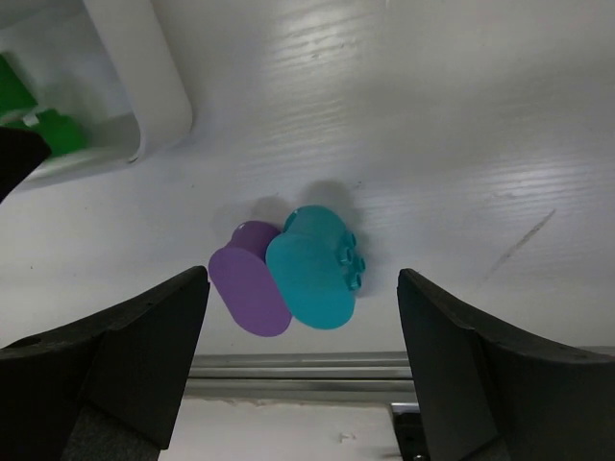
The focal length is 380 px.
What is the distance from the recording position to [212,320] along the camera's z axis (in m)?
0.28

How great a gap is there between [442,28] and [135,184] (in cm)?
19.3

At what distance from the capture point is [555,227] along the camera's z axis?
18.5 centimetres

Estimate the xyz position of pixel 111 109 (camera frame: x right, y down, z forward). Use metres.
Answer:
(-0.115, -0.066, 0.211)

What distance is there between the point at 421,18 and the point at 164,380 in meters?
0.17

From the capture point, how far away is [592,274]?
19.1 centimetres

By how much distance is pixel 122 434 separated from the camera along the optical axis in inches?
3.38

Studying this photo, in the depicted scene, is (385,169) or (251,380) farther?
(251,380)

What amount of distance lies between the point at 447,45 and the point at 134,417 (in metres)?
0.17

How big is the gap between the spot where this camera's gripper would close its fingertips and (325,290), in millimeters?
52

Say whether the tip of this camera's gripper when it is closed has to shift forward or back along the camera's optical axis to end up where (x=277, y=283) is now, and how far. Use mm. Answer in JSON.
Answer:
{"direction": "forward", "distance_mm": 55}

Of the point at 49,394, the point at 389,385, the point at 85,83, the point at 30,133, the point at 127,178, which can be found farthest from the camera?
the point at 389,385

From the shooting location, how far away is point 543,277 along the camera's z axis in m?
0.20

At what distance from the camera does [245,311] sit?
0.722 feet

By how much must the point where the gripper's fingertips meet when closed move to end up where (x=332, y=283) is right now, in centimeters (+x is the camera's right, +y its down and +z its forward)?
(1.5, 1.0, 4.6)

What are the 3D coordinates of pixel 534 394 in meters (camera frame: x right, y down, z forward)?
(0.033, 0.025, 0.056)

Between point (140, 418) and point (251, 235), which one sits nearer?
point (140, 418)

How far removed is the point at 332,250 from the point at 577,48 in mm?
133

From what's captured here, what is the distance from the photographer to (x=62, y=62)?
204 mm

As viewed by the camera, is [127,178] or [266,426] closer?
[127,178]

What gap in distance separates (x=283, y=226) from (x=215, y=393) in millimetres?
184

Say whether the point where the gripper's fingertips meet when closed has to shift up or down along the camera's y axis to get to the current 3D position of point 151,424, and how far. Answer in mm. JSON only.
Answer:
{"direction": "down", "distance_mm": 34}

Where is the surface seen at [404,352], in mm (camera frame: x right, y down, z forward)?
(58, 83, 249)

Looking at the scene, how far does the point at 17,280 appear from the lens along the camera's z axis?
0.32m

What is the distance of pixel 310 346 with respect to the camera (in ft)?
0.87

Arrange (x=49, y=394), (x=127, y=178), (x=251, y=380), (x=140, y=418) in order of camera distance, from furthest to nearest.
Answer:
1. (x=251, y=380)
2. (x=127, y=178)
3. (x=140, y=418)
4. (x=49, y=394)
